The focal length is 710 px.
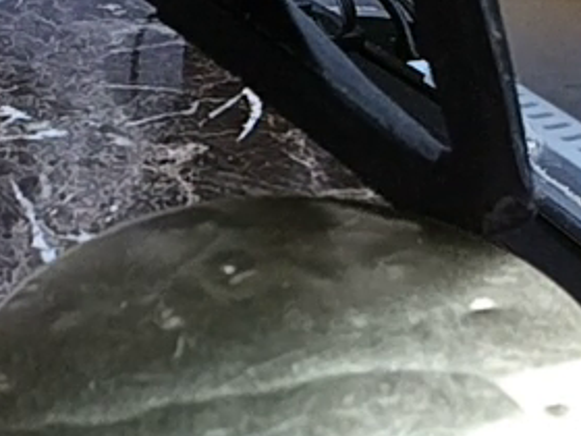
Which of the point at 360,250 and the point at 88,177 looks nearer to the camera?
the point at 360,250

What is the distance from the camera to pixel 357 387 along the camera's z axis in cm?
7.6

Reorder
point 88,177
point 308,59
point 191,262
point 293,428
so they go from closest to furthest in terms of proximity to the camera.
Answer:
point 293,428 < point 191,262 < point 308,59 < point 88,177

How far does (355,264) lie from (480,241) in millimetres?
20

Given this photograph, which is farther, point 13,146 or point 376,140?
point 13,146

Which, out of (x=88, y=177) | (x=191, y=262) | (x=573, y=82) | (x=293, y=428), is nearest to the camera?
(x=293, y=428)

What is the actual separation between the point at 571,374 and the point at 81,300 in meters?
0.060

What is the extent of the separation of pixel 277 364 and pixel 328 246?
0.91 inches

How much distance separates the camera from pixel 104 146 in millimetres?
261

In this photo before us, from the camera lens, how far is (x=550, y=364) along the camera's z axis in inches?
3.12

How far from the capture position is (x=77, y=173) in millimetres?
244

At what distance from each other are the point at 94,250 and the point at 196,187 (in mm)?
149

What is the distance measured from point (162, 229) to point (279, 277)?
0.062ft

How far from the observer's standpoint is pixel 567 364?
0.259 feet

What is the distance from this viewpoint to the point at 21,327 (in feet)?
0.266

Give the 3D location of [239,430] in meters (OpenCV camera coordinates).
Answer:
(-0.005, 0.022, 0.070)

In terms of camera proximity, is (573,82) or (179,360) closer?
(179,360)

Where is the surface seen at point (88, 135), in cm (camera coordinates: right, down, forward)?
(-7.8, -3.2, 26.8)

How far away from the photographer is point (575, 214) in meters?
0.245

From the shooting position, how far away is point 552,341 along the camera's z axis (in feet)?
0.270

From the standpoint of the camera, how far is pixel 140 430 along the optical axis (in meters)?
0.069

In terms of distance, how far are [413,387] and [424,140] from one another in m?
0.047

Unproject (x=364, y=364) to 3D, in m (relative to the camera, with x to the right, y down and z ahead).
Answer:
(0.008, 0.016, 0.079)
